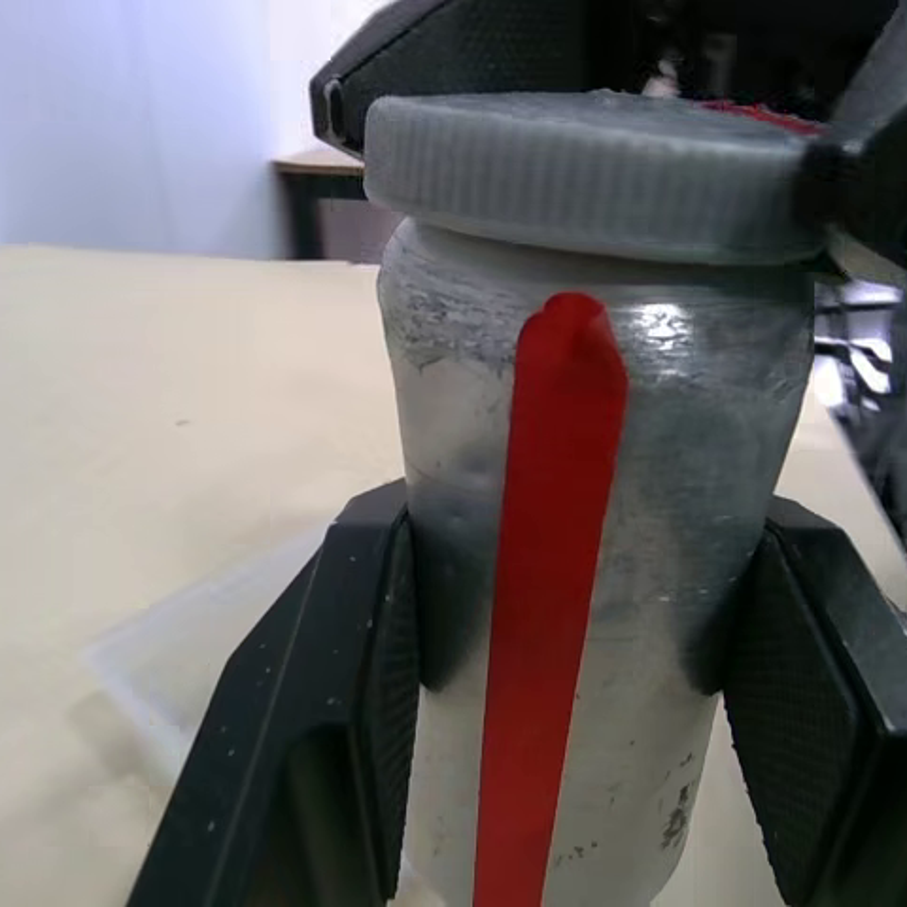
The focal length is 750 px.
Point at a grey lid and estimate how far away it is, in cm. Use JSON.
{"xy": [601, 171], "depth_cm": 5.8}
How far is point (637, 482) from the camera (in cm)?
6.6
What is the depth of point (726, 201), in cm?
5.9
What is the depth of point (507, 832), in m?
0.088
